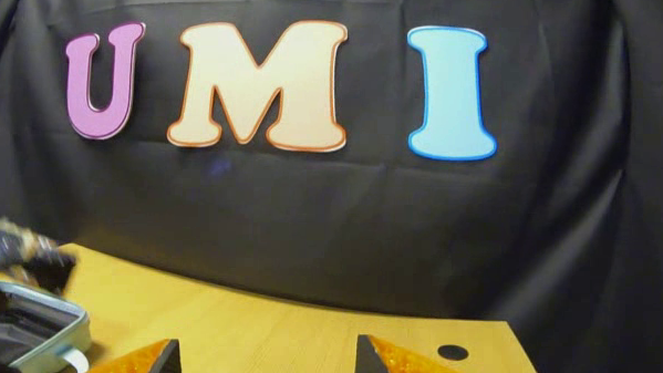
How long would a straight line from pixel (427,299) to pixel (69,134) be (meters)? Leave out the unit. 0.935
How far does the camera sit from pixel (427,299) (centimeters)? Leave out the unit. 67.1
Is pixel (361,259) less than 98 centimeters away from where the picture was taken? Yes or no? Yes
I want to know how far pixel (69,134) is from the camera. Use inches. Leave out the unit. 27.1
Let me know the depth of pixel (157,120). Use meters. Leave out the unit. 0.671
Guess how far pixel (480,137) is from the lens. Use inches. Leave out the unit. 24.8
